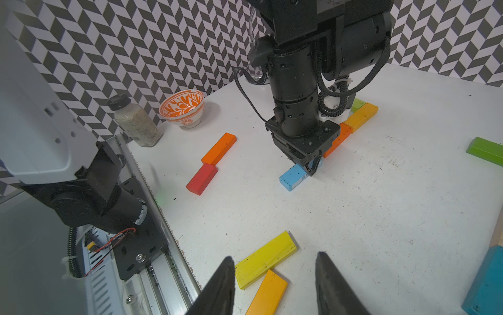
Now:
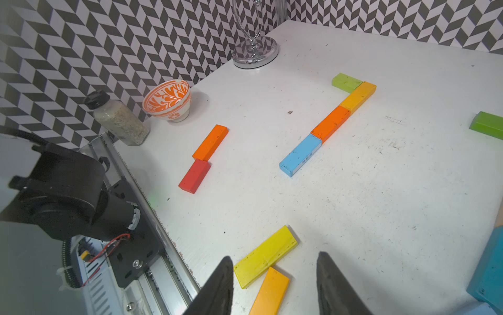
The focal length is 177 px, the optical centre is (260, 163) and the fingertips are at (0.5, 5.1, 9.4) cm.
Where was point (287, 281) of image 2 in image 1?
[285, 284]
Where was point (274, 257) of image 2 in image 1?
[273, 260]
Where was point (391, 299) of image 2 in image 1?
[386, 311]
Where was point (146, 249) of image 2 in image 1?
[149, 244]
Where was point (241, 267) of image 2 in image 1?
[241, 268]
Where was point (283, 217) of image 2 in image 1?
[284, 223]
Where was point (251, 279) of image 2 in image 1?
[249, 280]
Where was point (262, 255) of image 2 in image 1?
[261, 257]
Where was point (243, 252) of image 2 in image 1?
[243, 254]
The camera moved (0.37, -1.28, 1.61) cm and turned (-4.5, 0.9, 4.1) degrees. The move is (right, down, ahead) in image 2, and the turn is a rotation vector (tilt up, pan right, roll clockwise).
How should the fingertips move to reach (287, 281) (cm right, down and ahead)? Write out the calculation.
In image 1: (285, 284)
Lens distortion: small
Corrected for the turn = (285, 284) rotated by (4.5, -0.9, -4.1) degrees = (289, 263)
Shift in y = 263 - 281 = -18 px
Pixels from centre = 263 - 163 = 100 px
Depth = (focal length × move down - pixels from centre × move ahead) / shift = (177 × (-1.28) - 100 × 1.61) / (-18) = (-226.56 - 161) / (-18) = -387.56 / (-18) = 21.5 cm
Right of the camera ≈ 3.2 cm
Down from the camera ≈ 13.4 cm
From the fingertips = (right, down, depth) - fingertips = (3.2, 13.4, 21.5) - (0.5, 5.1, 9.4) = (2.7, 8.3, 12.1) cm
Would the fingertips close on that exact spot? no
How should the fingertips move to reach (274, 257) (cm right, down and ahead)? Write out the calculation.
In image 1: (273, 260)
Lens distortion: small
Corrected for the turn = (273, 260) rotated by (4.5, -0.9, -4.1) degrees = (276, 242)
Shift in y = 242 - 257 = -15 px
Pixels from centre = 242 - 163 = 79 px
Depth = (focal length × move down - pixels from centre × move ahead) / shift = (177 × (-1.28) - 79 × 1.61) / (-15) = (-226.56 - 127.19) / (-15) = -353.75 / (-15) = 23.6 cm
Right of the camera ≈ 1.7 cm
Down from the camera ≈ 11.8 cm
From the fingertips = (right, down, depth) - fingertips = (1.7, 11.8, 23.6) - (0.5, 5.1, 9.4) = (1.2, 6.7, 14.2) cm
Would the fingertips close on that exact spot? no
